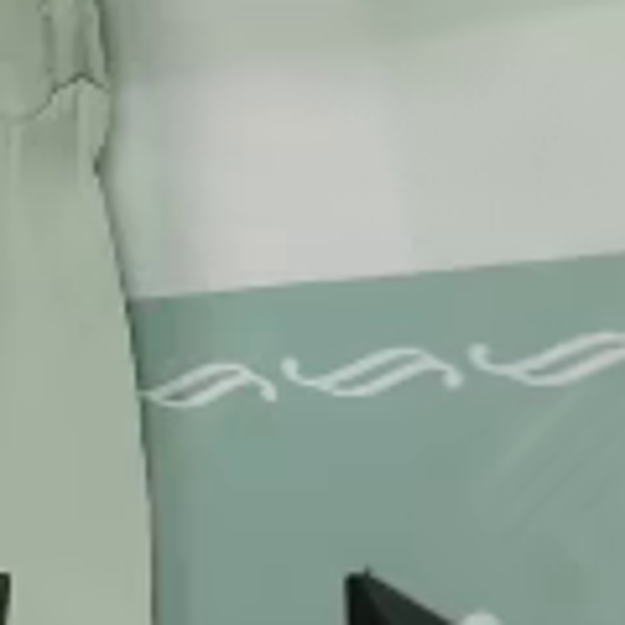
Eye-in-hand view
> From the point at (28, 549), how far is the point at (361, 252), in mm? Digits only.
111
> How far off is the point at (210, 117) from whoever took this picture, in mm? Digits only.
219
> How far back from the lens is the point at (325, 351), in mm? Digits only.
232
> does the camera sit more than 200 mm from the point at (39, 554)
Yes or no?
yes
> Estimate the distance from the camera to the point at (28, 549). Report lengths in mm. Digits only.
270
